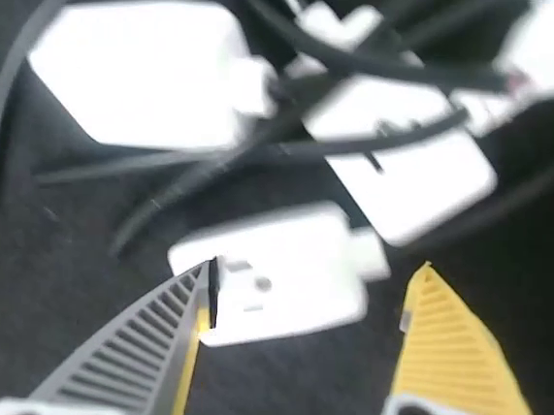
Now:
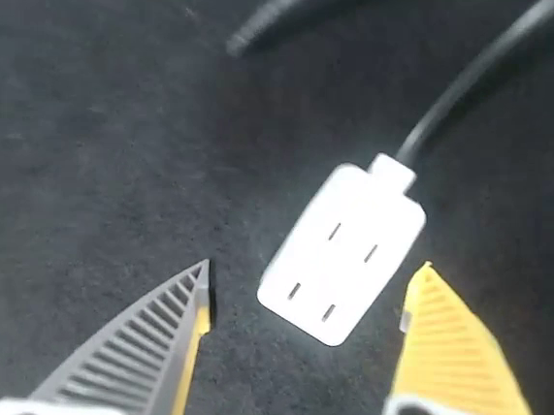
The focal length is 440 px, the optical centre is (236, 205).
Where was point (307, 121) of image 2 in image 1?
hidden
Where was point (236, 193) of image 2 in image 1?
hidden
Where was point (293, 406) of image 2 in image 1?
out of view
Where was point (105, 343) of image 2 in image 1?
on the gripper
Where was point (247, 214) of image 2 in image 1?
hidden
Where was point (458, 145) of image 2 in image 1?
hidden
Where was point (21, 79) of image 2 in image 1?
out of view
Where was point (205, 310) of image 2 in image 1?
on the gripper
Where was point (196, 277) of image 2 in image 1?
on the gripper
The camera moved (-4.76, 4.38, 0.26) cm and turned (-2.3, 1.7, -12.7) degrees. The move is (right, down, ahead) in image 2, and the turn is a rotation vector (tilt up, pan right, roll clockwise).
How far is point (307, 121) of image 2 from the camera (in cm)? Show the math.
Match in image 1: hidden, so can't triangulate
Depth by eye: about 13.9 cm
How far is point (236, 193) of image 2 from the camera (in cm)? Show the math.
Match in image 1: hidden, so can't triangulate
Depth by eye: about 14.8 cm
